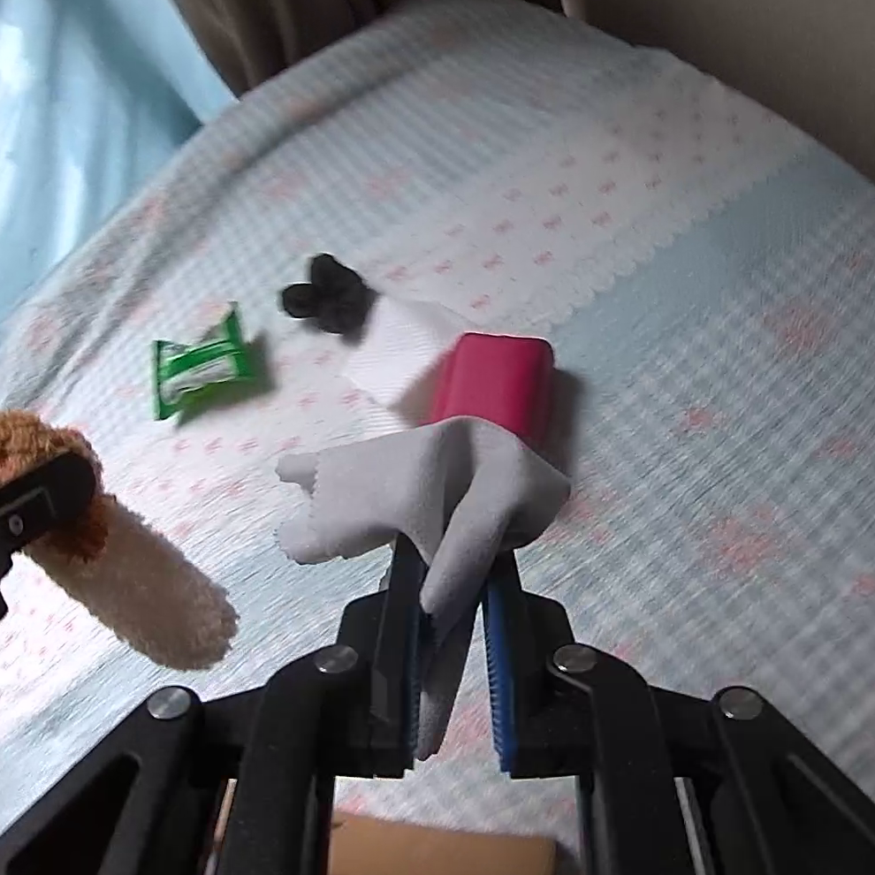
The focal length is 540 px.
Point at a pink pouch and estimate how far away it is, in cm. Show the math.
Position in the image: (493, 377)
Opposite edges: (441, 369), (550, 396)
Size in pixels = √((550 − 441)² + (396 − 369)²) = 112 px
Physical size ≈ 7.1 cm
Distance = focal length × physical size / size in pixels = 540 × 7.1 / 112 = 34.2 cm
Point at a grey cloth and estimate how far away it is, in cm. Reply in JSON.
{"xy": [459, 485], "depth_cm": 12.5}
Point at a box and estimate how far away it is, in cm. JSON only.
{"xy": [366, 852], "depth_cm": 22.2}
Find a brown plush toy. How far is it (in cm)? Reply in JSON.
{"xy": [110, 561], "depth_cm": 13.9}
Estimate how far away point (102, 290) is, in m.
0.517
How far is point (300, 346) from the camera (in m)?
0.436
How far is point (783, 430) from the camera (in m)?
0.308
